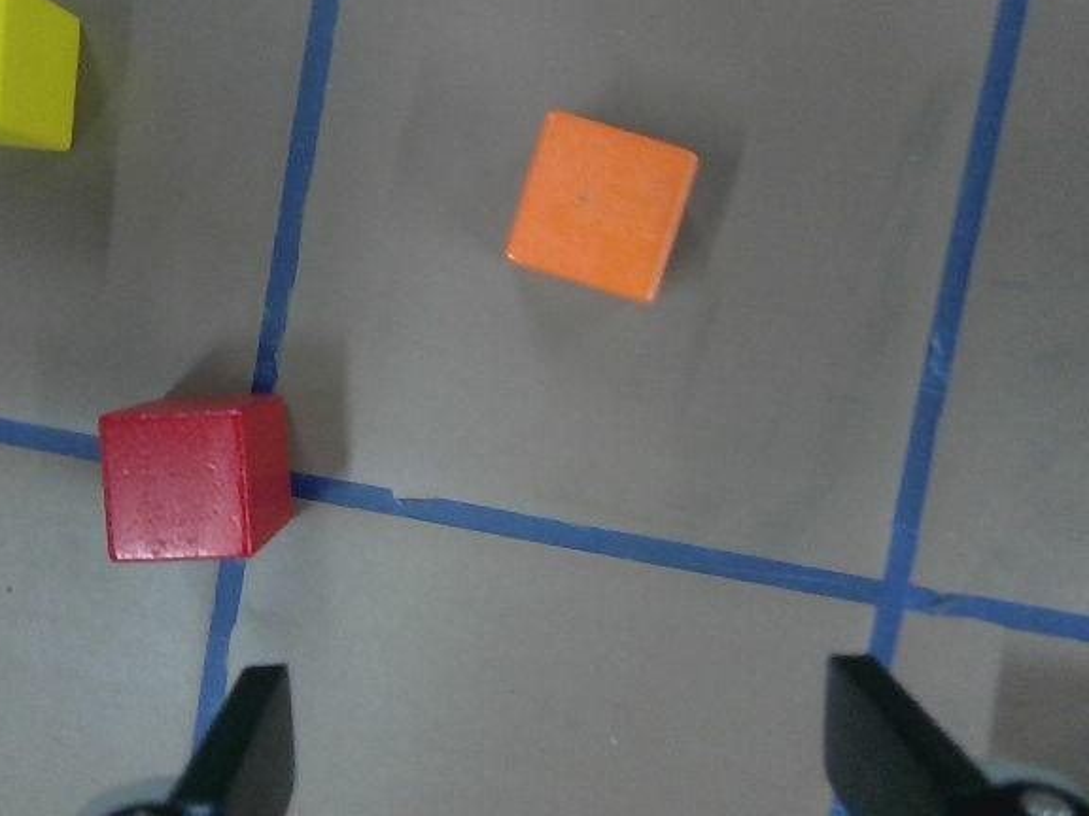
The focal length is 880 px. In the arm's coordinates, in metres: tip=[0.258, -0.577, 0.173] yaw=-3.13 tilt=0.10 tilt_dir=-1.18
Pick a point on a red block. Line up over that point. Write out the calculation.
Red block: at (195, 467)
Where the gripper would land: (542, 514)
Error right in the image ≈ -0.112 m
Error up in the image ≈ 0.026 m
Image right, in the arm's axes = (cos(yaw), sin(yaw)) = (cos(-3.13), sin(-3.13)) = (-1.000, -0.012)
Image up, in the arm's axes = (-sin(yaw), cos(yaw)) = (0.012, -1.000)
Move = error right × image right + error up × image up = -0.112 × (-1.000, -0.012) + 0.026 × (0.012, -1.000) = (0.112, -0.025) m
New position = tip + move = (0.258, -0.577) + (0.112, -0.025) = (0.370, -0.602) m
Distance to move = √(0.112² + (-0.025)²) = 0.115 m
Lined up before the move (within 0.02 m)? 0.115 ≥ 0.02, so no
